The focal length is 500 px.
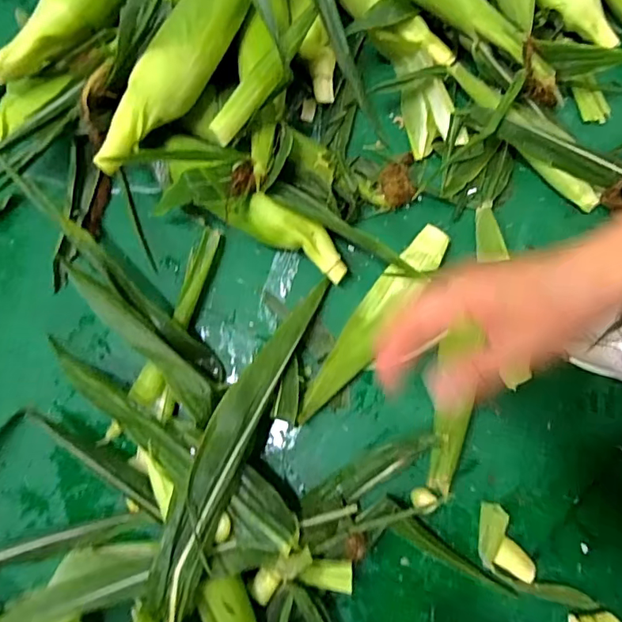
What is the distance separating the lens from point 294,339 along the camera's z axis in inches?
17.81

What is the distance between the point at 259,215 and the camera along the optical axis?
1.490 ft

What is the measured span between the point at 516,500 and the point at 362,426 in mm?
146

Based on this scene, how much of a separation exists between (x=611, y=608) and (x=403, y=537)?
17.1 cm

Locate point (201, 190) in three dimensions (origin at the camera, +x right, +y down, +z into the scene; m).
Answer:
(-0.097, -0.112, 0.446)

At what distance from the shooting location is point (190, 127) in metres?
0.497

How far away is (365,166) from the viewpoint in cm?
50.8

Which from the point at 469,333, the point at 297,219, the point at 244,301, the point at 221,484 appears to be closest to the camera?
the point at 469,333

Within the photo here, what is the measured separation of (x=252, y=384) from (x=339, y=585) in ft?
0.548

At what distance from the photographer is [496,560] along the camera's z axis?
426 millimetres

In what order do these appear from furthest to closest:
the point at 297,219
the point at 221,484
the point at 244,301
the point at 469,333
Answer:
the point at 244,301 > the point at 297,219 > the point at 221,484 > the point at 469,333

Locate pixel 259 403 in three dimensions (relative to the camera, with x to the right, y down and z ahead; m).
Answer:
(-0.041, 0.074, 0.432)

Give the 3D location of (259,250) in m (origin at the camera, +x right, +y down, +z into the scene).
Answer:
(-0.050, -0.065, 0.503)

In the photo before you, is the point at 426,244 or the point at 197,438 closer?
the point at 197,438

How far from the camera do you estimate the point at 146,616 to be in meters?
0.404

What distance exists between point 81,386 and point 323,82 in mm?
381

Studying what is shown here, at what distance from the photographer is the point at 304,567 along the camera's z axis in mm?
411

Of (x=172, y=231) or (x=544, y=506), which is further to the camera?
(x=172, y=231)

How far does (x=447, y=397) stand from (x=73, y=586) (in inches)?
12.66

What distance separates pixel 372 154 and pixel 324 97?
8.4 centimetres

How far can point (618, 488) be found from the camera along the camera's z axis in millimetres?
439

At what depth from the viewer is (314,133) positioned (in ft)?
1.723

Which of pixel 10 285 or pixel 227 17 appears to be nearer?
pixel 227 17
